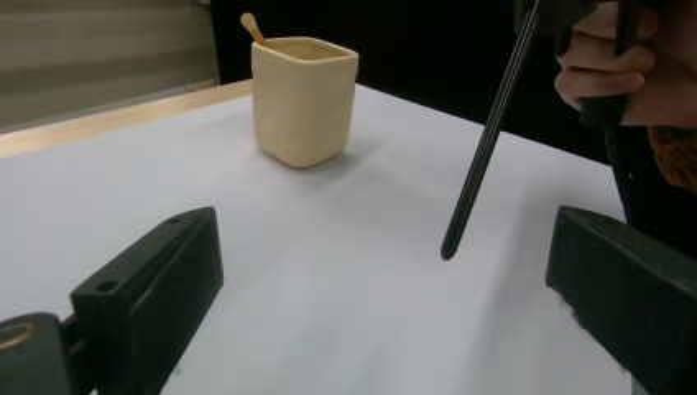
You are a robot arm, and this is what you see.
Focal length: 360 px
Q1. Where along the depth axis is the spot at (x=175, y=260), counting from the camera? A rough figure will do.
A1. The camera sees the spot at (x=175, y=260) at a depth of 7 cm.

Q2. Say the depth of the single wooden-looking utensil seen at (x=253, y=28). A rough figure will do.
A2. The camera is separated from the single wooden-looking utensil seen at (x=253, y=28) by 32 cm.

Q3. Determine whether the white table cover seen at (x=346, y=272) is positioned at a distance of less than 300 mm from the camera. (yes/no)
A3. Yes

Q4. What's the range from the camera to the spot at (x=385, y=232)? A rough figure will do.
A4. From the lens, the spot at (x=385, y=232) is about 30 cm away.

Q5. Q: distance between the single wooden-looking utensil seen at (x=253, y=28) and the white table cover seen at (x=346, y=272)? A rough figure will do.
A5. A straight line from the single wooden-looking utensil seen at (x=253, y=28) to the white table cover seen at (x=346, y=272) would be 23 cm long.

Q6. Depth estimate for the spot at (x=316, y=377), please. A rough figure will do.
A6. In this image, the depth of the spot at (x=316, y=377) is roughly 19 cm.

